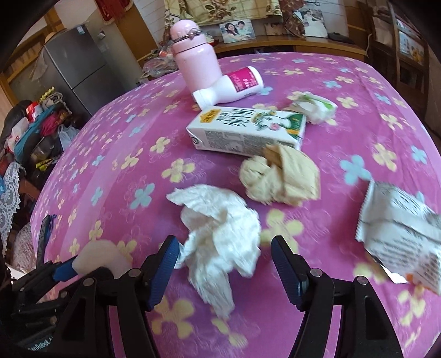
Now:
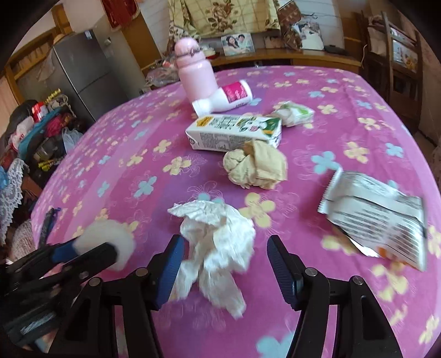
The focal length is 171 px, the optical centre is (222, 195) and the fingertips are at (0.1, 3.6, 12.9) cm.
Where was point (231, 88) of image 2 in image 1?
[239, 75]
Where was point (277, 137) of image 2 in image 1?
[301, 137]
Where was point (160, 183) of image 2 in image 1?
[158, 192]
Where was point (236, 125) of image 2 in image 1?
[251, 121]
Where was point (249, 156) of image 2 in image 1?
[275, 168]
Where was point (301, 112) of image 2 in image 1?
[326, 106]
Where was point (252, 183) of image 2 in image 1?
[276, 199]
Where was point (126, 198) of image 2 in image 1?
[121, 210]
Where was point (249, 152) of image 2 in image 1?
[274, 162]
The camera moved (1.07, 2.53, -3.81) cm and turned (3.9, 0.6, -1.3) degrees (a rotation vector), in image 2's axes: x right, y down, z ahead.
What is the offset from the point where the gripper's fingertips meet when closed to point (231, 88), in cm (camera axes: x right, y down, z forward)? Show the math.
In image 1: (239, 75)
Lens distortion: too large to triangulate
Depth by eye ~ 26.3 cm
Right of the camera ~ 1.7 cm
Down from the camera ~ -19.4 cm
From the fingertips = (right, down, depth) - fingertips = (1.7, -19.4, 26.3) - (0.1, 3.6, 12.9) = (1.6, -23.0, 13.4) cm
Between the fingers? no
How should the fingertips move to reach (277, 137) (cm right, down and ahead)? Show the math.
In image 1: (301, 137)
Lens distortion: too large to triangulate
Depth by eye ~ 19.1 cm
Right of the camera ~ 6.8 cm
Down from the camera ~ -7.1 cm
From the fingertips = (right, down, depth) - fingertips = (6.8, -7.1, 19.1) - (0.1, 3.6, 12.9) = (6.7, -10.7, 6.2) cm
Between the fingers? no
